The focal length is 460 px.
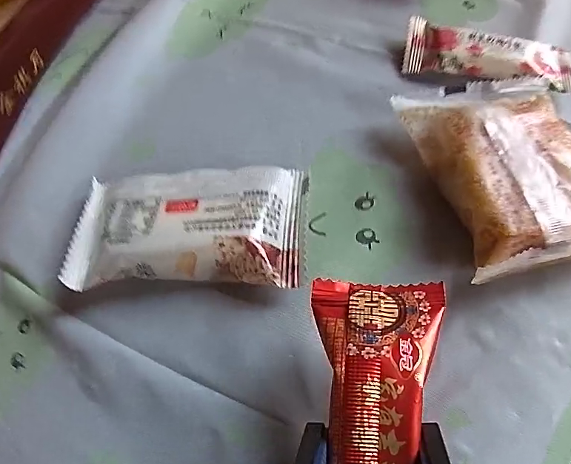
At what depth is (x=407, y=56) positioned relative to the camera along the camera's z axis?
198mm

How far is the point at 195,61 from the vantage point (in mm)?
218

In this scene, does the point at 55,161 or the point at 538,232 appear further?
the point at 55,161

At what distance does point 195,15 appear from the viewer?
0.232 m

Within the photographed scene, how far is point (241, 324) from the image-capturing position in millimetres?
152

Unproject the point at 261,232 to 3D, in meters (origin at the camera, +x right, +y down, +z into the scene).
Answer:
(-0.008, 0.000, 0.152)

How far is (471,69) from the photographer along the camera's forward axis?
0.614 feet

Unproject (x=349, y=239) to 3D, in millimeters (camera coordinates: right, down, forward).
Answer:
(23, 3, 162)

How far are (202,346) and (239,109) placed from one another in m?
0.105

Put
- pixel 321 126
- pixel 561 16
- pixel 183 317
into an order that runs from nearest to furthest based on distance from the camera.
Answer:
pixel 183 317 → pixel 321 126 → pixel 561 16

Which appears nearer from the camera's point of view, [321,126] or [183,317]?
[183,317]

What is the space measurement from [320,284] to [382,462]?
0.049m

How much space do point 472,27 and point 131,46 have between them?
0.580 ft

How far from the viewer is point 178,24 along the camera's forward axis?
0.228 meters

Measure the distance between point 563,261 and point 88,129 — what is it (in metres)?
0.213

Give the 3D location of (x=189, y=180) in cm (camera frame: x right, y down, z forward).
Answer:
(-3.7, -2.0, 17.1)

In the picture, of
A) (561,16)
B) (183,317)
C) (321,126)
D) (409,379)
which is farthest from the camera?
(561,16)

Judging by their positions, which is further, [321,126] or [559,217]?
[321,126]

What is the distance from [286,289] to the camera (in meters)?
0.156

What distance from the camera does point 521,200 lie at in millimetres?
137

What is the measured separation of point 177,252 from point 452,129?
4.22 inches

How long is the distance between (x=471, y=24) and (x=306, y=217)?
5.76 inches

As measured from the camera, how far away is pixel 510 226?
133mm
